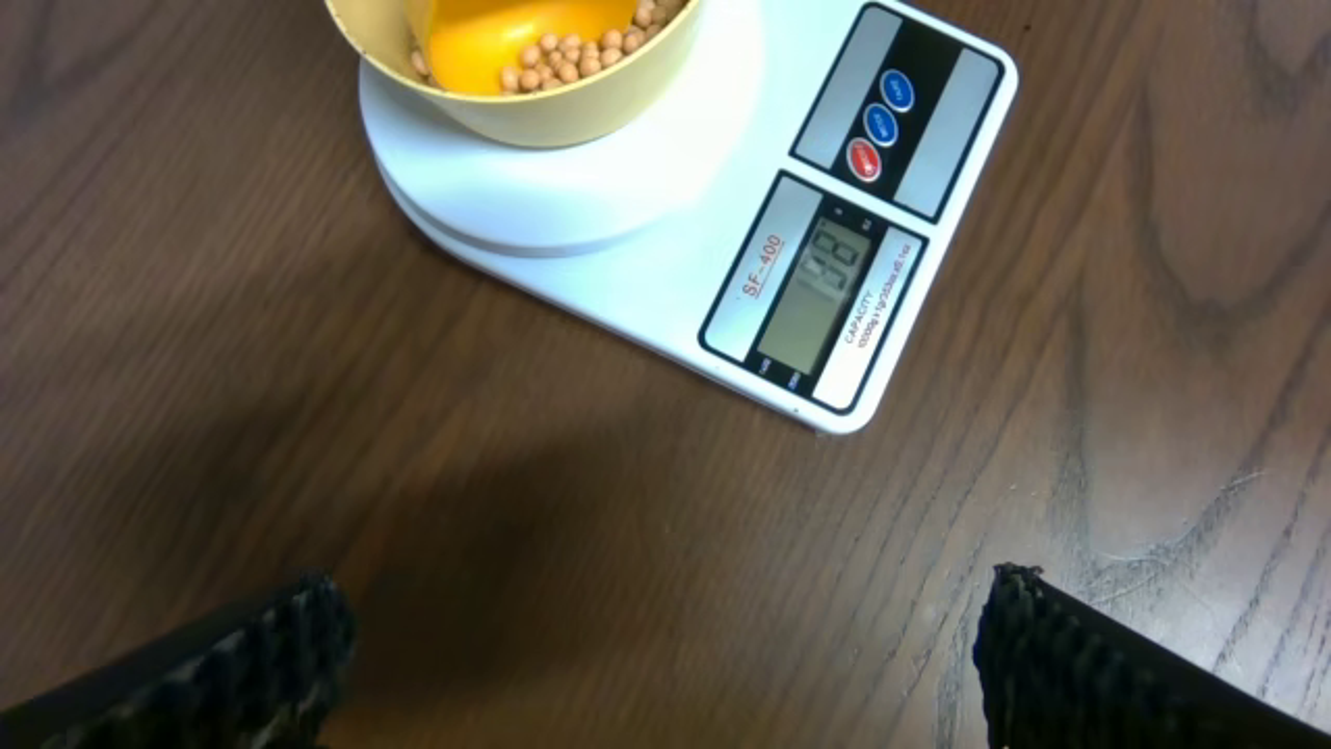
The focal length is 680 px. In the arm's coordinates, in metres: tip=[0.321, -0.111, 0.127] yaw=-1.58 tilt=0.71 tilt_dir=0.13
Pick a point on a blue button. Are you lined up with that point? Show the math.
Blue button: pixel (899, 92)
Going straight down, the gripper lands at: (713, 575)
Offset right in the picture ≈ 0.068 m
Offset up in the picture ≈ 0.163 m
Picture right, in the arm's axes = (cos(yaw), sin(yaw)) = (cos(-1.58), sin(-1.58)) = (-0.009, -1.000)
Picture up, in the arm's axes = (-sin(yaw), cos(yaw)) = (1.000, -0.009)
Move = offset right * picture right + offset up * picture up = 0.068 * (-0.009, -1.000) + 0.163 * (1.000, -0.009) = (0.162, -0.069) m
New position = tip + move = (0.321, -0.111) + (0.162, -0.069) = (0.483, -0.180) m
Length of the move = sqrt(0.162^2 + (-0.069)^2) = 0.176 m
Lined up (within 0.02 m)? 0.176 >= 0.02, so no
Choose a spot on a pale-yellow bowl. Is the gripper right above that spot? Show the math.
Pale-yellow bowl: pixel (556, 117)
Going straight down, the gripper lands at: (713, 575)
Offset right in the picture ≈ -0.040 m
Offset up in the picture ≈ 0.129 m
Picture right, in the arm's axes = (cos(yaw), sin(yaw)) = (cos(-1.58), sin(-1.58)) = (-0.009, -1.000)
Picture up, in the arm's axes = (-sin(yaw), cos(yaw)) = (1.000, -0.009)
Move = offset right * picture right + offset up * picture up = -0.040 * (-0.009, -1.000) + 0.129 * (1.000, -0.009) = (0.129, 0.039) m
New position = tip + move = (0.321, -0.111) + (0.129, 0.039) = (0.450, -0.072) m
Length of the move = sqrt(0.129^2 + 0.039^2) = 0.135 m
Lined up (within 0.02 m)? 0.135 >= 0.02, so no
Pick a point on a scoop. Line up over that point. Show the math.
Scoop: pixel (473, 34)
Going straight down, the gripper lands at: (713, 575)
Offset right in the picture ≈ -0.072 m
Offset up in the picture ≈ 0.167 m
Picture right, in the arm's axes = (cos(yaw), sin(yaw)) = (cos(-1.58), sin(-1.58)) = (-0.009, -1.000)
Picture up, in the arm's axes = (-sin(yaw), cos(yaw)) = (1.000, -0.009)
Move = offset right * picture right + offset up * picture up = -0.072 * (-0.009, -1.000) + 0.167 * (1.000, -0.009) = (0.168, 0.070) m
New position = tip + move = (0.321, -0.111) + (0.168, 0.070) = (0.489, -0.041) m
Length of the move = sqrt(0.168^2 + 0.070^2) = 0.182 m
Lined up already (within 0.02 m)? 0.182 >= 0.02, so no
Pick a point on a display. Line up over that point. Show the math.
Display: pixel (828, 267)
Going straight down, the gripper lands at: (713, 575)
Offset right in the picture ≈ 0.040 m
Offset up in the picture ≈ 0.099 m
Picture right, in the arm's axes = (cos(yaw), sin(yaw)) = (cos(-1.58), sin(-1.58)) = (-0.009, -1.000)
Picture up, in the arm's axes = (-sin(yaw), cos(yaw)) = (1.000, -0.009)
Move = offset right * picture right + offset up * picture up = 0.040 * (-0.009, -1.000) + 0.099 * (1.000, -0.009) = (0.099, -0.041) m
New position = tip + move = (0.321, -0.111) + (0.099, -0.041) = (0.420, -0.152) m
Length of the move = sqrt(0.099^2 + (-0.041)^2) = 0.107 m
Lined up already (within 0.02 m)? 0.107 >= 0.02, so no
